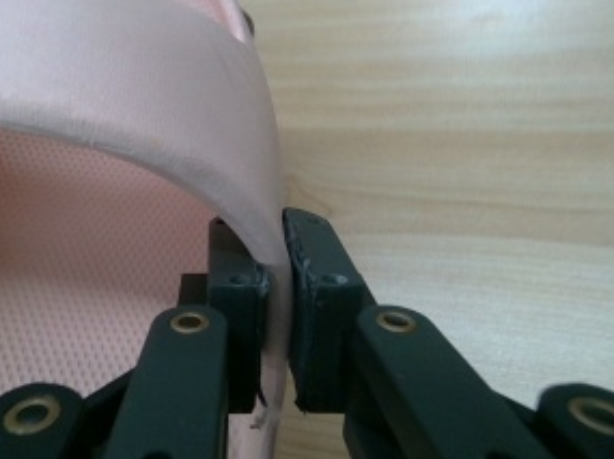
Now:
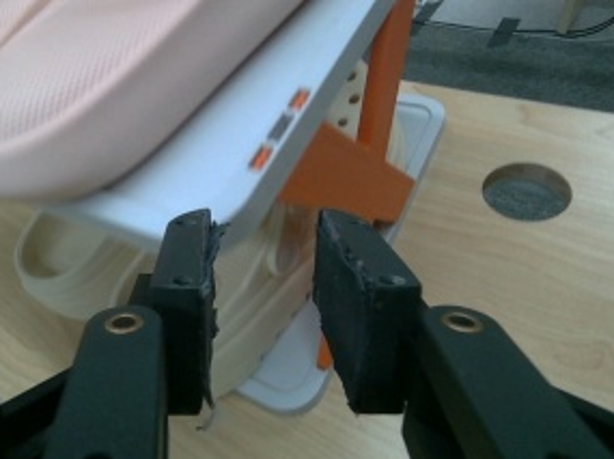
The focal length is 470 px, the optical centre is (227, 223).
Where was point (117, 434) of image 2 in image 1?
on the gripper
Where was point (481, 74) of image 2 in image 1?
out of view
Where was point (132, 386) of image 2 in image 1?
on the gripper
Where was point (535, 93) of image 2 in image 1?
out of view
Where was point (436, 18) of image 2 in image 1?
out of view
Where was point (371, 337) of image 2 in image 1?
on the gripper
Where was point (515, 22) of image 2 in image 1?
out of view
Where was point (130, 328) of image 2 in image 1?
on the gripper
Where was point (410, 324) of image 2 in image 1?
on the gripper
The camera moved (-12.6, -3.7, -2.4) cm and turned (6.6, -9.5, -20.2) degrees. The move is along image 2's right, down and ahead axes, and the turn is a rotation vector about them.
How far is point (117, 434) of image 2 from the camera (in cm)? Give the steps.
In image 1: it moves with the camera, so can't triangulate
Estimated depth ≈ 5.0 cm
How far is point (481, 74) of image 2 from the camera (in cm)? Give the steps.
In image 1: out of view, so can't triangulate
Estimated depth ≈ 129.0 cm
